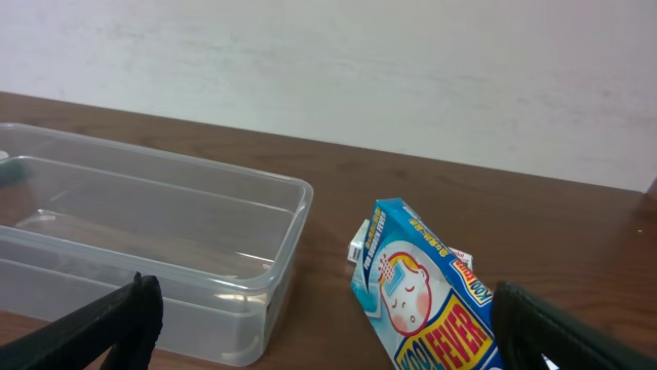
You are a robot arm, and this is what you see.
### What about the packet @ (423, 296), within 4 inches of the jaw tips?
Nope

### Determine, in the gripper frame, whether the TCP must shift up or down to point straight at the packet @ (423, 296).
Down

